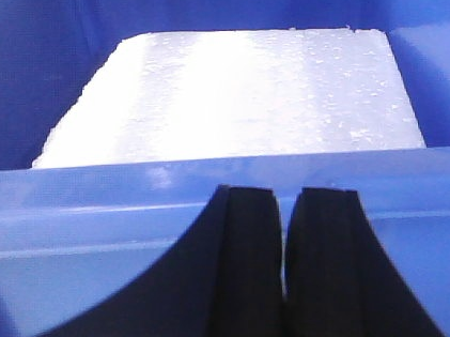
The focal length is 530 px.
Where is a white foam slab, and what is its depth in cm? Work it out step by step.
Position in the image: (241, 89)
Edge pixels: (76, 102), (403, 84)
Apparent size = √((403 − 76)² + (102 − 84)²) = 327 px
Real size ≈ 24.7 cm
Distance = focal length × real size / apparent size = 530 × 24.7 / 327 = 40.0 cm
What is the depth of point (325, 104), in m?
0.381
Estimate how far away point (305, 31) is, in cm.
48.3
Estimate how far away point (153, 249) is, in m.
0.174
